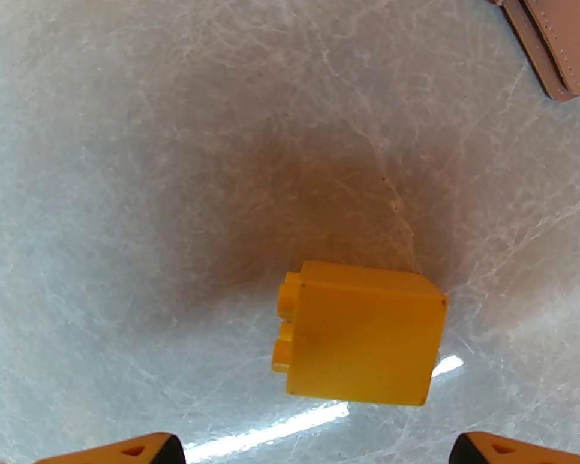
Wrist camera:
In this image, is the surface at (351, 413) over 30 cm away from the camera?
No

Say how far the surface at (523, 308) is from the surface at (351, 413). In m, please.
0.072 m

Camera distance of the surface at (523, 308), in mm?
123 mm

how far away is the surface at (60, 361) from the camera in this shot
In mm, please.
141 mm

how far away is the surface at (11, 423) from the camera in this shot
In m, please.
0.150 m

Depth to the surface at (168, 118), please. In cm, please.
12.8 cm

